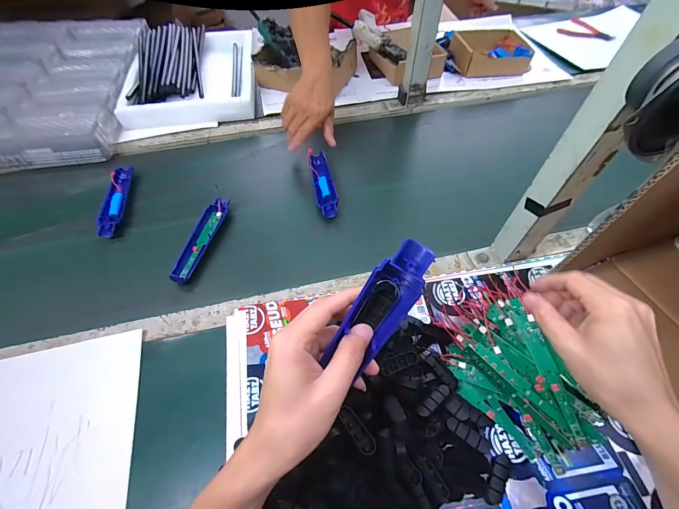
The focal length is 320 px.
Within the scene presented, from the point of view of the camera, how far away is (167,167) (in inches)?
26.09

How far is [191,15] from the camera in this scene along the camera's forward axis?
1.939m

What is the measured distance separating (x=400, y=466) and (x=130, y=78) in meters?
0.939

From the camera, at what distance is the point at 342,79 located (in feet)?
2.617

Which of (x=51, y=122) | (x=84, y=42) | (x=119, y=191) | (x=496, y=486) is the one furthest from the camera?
(x=84, y=42)

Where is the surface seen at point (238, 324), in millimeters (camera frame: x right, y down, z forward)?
(-140, 97, 448)

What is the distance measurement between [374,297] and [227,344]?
269 mm

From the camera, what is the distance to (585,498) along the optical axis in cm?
33.9

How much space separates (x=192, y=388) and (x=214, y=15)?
2.297 metres

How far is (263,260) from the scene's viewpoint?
0.584 m

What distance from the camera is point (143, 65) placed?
0.781 meters

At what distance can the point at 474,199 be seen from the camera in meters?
0.650

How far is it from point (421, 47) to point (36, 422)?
86.7cm

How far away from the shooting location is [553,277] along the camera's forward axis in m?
0.311

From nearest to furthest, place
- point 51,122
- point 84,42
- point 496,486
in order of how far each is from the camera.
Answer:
point 496,486
point 51,122
point 84,42

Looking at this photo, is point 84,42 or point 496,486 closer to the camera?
point 496,486

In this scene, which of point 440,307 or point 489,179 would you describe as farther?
point 489,179

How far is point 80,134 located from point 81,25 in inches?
20.96

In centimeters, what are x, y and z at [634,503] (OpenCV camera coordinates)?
(30.4, 25.7, 33.4)

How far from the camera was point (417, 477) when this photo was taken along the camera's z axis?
1.044 ft

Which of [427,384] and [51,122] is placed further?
[51,122]

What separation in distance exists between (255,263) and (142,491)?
335 millimetres

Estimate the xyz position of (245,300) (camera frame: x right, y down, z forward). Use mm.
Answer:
(-142, 69, 488)
